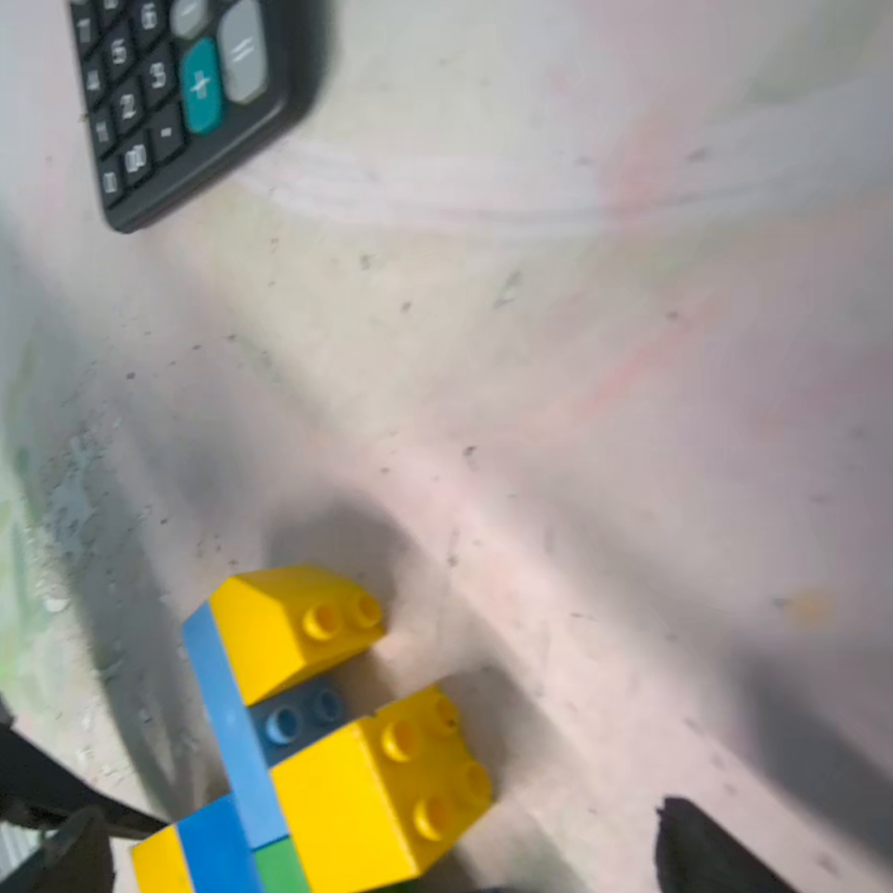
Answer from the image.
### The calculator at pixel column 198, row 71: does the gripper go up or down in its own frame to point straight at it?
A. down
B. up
B

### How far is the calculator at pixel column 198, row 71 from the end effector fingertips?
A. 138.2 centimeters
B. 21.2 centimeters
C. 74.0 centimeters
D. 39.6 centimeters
B

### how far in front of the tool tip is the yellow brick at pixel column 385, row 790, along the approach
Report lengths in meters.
0.020 meters

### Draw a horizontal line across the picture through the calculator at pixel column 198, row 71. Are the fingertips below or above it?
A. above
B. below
B

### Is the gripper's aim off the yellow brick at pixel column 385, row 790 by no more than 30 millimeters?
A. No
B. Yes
B

